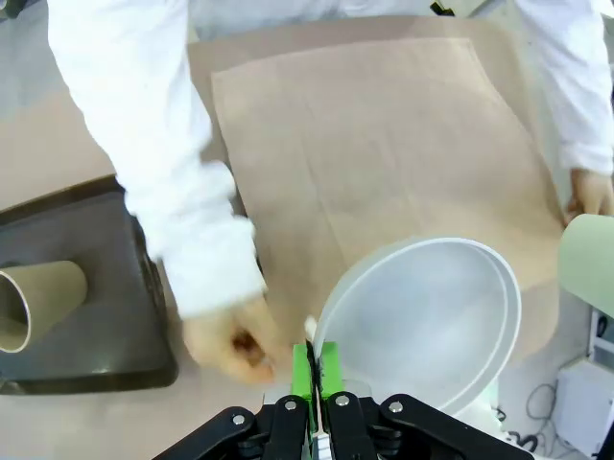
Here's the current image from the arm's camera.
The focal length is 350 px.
<question>What's nearer the camera in this picture, the point at 290,133 or the point at 581,382?</question>
<answer>The point at 290,133</answer>
<question>What's nearer the camera in this picture, the point at 262,128 or the point at 319,371?</question>
<answer>The point at 319,371</answer>
<question>What's nearer the camera in this picture, the point at 329,109 or the point at 524,437?</question>
<answer>The point at 329,109</answer>
<question>What is the distance between the point at 319,371 and the point at 290,133, measured point to point?</question>
<answer>35.8 cm</answer>
